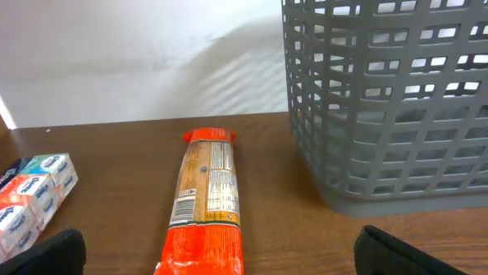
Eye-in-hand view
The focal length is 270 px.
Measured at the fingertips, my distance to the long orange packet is 17 centimetres.
